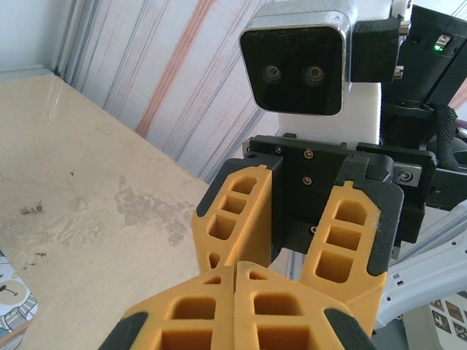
Operator: Gripper needs to go left or right to reach the box @ 18,304?
A: left
B: right
Robot: A
Operator: How far forward until the jaws are level with the box @ 18,304?
A: 46 cm
B: 23 cm
C: 11 cm
Robot: C
Operator: Give the up/down error between the gripper's forward axis and the box @ 18,304, measured in the wrist camera view.
A: up: 15 cm
B: down: 15 cm
Robot: B
